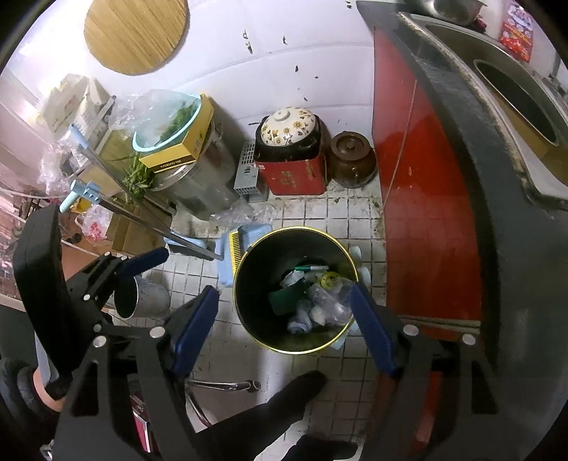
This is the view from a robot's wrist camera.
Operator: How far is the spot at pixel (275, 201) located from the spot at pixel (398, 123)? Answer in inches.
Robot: 27.6 inches
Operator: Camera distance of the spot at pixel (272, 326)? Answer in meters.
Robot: 0.463 meters
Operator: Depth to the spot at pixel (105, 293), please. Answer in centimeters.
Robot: 14.1 centimeters
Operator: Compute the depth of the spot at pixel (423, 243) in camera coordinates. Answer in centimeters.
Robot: 35.0 centimeters
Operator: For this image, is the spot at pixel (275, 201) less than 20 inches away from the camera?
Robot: no
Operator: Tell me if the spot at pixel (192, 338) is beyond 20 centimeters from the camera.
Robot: no
